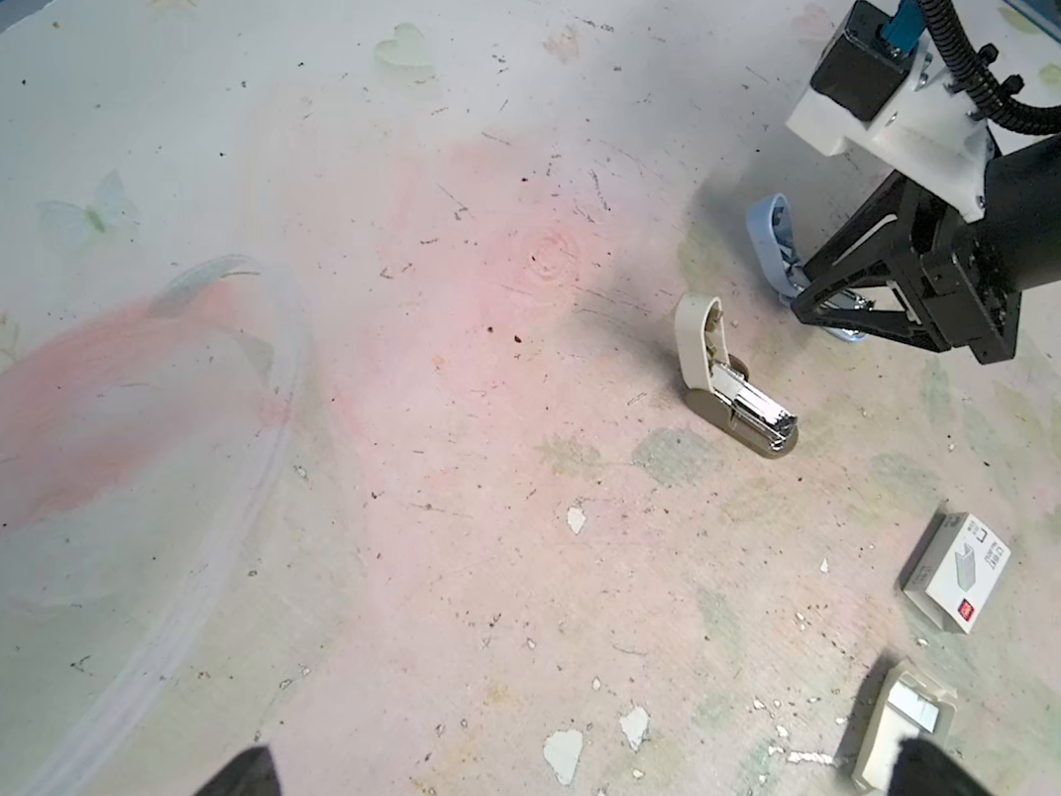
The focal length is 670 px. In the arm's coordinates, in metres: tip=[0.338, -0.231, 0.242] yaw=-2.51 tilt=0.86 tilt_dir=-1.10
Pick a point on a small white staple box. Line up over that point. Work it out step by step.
Small white staple box: pixel (959, 569)
Going straight down, the gripper lands at: (479, 705)
Offset right in the picture ≈ 0.249 m
Offset up in the picture ≈ 0.059 m
Picture right, in the arm's axes = (cos(yaw), sin(yaw)) = (cos(-2.51), sin(-2.51)) = (-0.807, -0.590)
Picture up, in the arm's axes = (-sin(yaw), cos(yaw)) = (0.590, -0.807)
Move = offset right × picture right + offset up × picture up = 0.249 × (-0.807, -0.590) + 0.059 × (0.590, -0.807) = (-0.166, -0.195) m
Goal = tip + move = (0.338, -0.231) + (-0.166, -0.195) = (0.172, -0.426) m
Length of the move = √((-0.166)² + (-0.195)²) = 0.256 m
Lined up before the move (within 0.02 m)? 0.256 ≥ 0.02, so no
